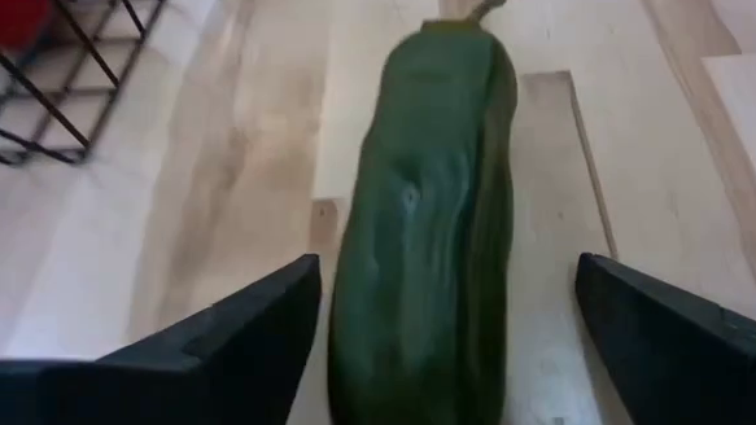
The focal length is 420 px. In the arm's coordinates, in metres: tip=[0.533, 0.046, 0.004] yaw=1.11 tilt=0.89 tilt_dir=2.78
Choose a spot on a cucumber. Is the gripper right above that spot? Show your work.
Cucumber: pixel (423, 220)
Spot straight below the gripper: (452, 271)
Gap right in the image ≈ -0.005 m
Gap up in the image ≈ 0.001 m
Image right, in the arm's axes = (cos(yaw), sin(yaw)) = (cos(1.11), sin(1.11)) = (0.445, 0.896)
Image up, in the arm's axes = (-sin(yaw), cos(yaw)) = (-0.896, 0.445)
Move = gap right × image right + gap up × image up = -0.005 × (0.445, 0.896) + 0.001 × (-0.896, 0.445) = (-0.003, -0.004) m
Target = tip + move = (0.533, 0.046) + (-0.003, -0.004) = (0.530, 0.042) m
Distance to move = √((-0.003)² + (-0.004)²) = 0.005 m
Lined up (within 0.02 m)? 0.005 < 0.02, so yes
